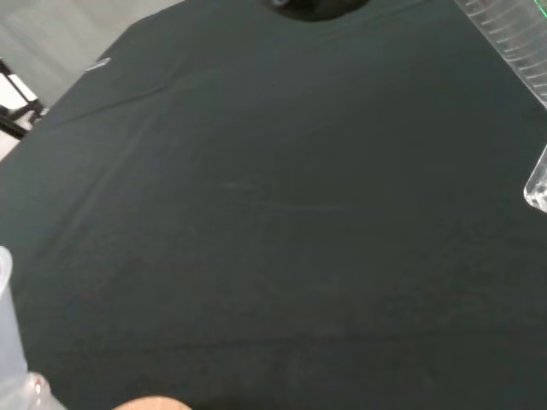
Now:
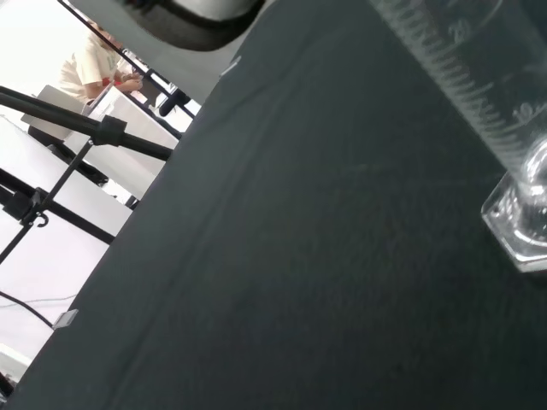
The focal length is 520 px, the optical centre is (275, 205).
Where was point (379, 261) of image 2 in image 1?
[241, 251]
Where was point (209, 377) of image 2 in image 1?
[92, 325]
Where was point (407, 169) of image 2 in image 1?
[266, 192]
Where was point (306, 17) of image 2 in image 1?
[184, 44]
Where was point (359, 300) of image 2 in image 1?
[225, 274]
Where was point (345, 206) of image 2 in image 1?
[218, 210]
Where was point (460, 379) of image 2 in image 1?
[288, 320]
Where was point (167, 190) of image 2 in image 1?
[27, 169]
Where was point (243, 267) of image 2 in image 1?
[123, 246]
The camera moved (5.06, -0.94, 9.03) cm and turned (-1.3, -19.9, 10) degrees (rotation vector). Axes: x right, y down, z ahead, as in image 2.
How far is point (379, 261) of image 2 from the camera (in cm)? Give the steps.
Match in image 1: (241, 251)
Lens distortion: small
Corrected for the turn = (241, 251) rotated by (1.3, 19.9, -10) degrees = (433, 230)
Shift in x = 433 - 379 = 54 px
Pixels from centre = 433 - 275 = 158 px
Depth = (focal length * move right - pixels from centre * move ahead) / shift = (520 * 5.06 - 158 * 9.03) / 54 = (2631.2 - 1426.74) / 54 = 1204.46 / 54 = 22.3 cm
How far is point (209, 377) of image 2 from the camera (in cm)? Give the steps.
Match in image 1: (92, 325)
Lens distortion: small
Corrected for the turn = (92, 325) rotated by (1.3, 19.9, -10) degrees = (300, 320)
Shift in x = 300 - 209 = 91 px
Pixels from centre = 300 - 275 = 25 px
Depth = (focal length * move right - pixels from centre * move ahead) / shift = (520 * 5.06 - 25 * 9.03) / 91 = (2631.2 - 225.75) / 91 = 2405.45 / 91 = 26.4 cm
